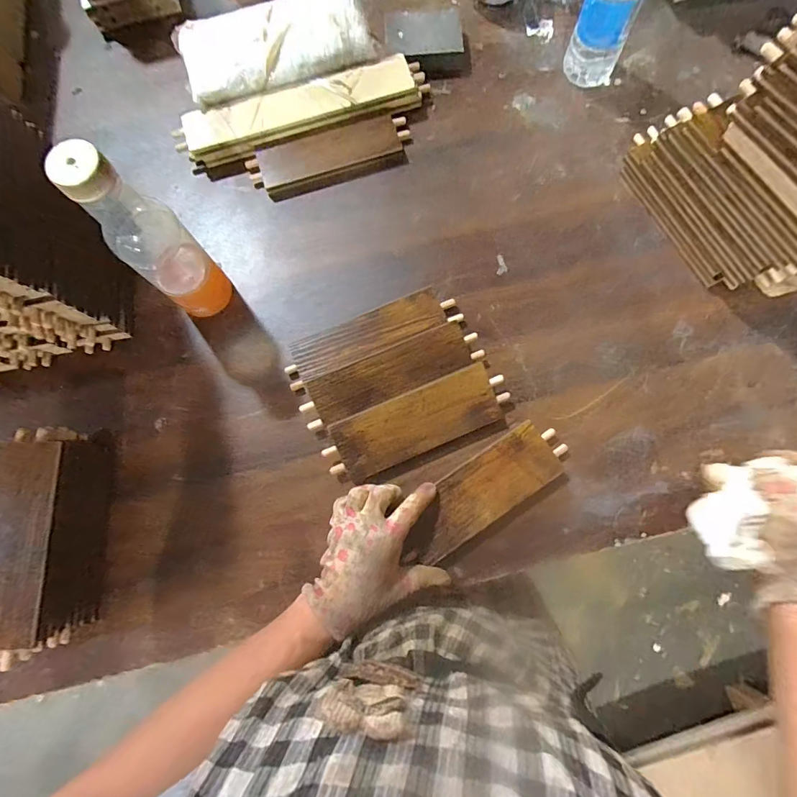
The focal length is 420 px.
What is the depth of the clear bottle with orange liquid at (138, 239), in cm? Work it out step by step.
Edge pixels: (56, 144), (222, 311)
Physical size ≈ 22.5 cm
Size in the image = √((222 - 56)² + (311 - 144)²) = 235 px
Distance from the camera = focal length × physical size / size in the image = 420 × 22.5 / 235 = 40.2 cm
